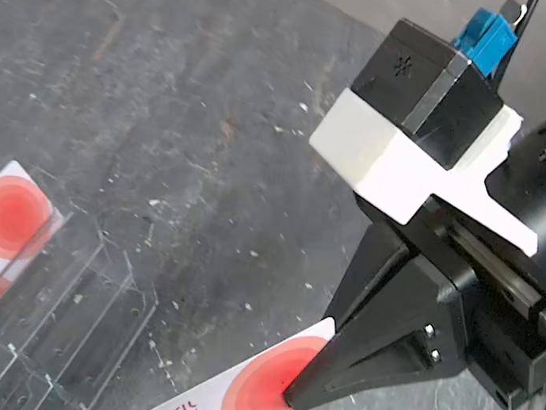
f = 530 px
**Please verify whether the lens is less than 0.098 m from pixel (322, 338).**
nope

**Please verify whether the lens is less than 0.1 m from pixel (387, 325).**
nope

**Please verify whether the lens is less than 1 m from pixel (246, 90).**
yep

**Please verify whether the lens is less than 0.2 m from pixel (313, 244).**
nope

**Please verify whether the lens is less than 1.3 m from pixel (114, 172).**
yep

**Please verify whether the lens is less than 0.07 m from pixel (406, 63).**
nope

